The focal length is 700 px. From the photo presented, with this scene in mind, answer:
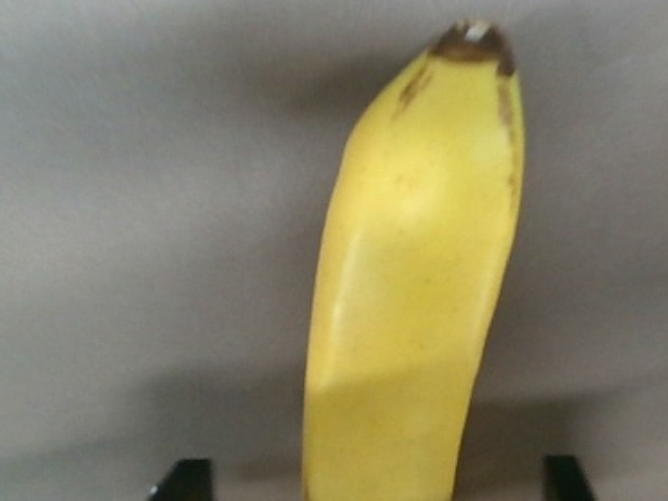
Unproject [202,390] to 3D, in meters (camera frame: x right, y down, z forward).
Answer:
(-0.030, 0.033, 0.172)

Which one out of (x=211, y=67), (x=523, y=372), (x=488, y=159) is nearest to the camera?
(x=488, y=159)

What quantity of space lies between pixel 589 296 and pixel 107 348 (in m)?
0.113

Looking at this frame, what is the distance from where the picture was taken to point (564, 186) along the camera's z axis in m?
0.149

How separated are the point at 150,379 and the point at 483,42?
10.8 centimetres

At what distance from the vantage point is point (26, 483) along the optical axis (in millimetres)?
183

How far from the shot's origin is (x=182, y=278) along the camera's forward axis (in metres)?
0.162

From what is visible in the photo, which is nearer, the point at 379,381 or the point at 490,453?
the point at 379,381

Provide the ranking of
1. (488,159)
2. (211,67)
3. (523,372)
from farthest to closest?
(523,372), (211,67), (488,159)

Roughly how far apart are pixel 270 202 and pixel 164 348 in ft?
0.143

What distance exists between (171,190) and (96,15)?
0.124 ft

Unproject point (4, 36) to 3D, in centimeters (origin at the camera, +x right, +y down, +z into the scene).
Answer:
(-6.5, -4.3, 14.6)

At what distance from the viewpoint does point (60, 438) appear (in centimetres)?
17.9

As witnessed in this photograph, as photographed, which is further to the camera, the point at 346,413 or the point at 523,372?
the point at 523,372

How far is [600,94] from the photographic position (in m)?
0.142

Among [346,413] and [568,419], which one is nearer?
[346,413]

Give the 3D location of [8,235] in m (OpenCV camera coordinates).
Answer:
(-0.070, -0.004, 0.161)

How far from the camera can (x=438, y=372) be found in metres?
0.131

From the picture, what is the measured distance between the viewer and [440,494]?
141mm

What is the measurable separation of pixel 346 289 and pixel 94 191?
2.44 inches

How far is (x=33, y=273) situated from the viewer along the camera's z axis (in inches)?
6.45

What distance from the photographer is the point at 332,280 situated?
0.440 ft

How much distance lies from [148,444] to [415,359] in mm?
81
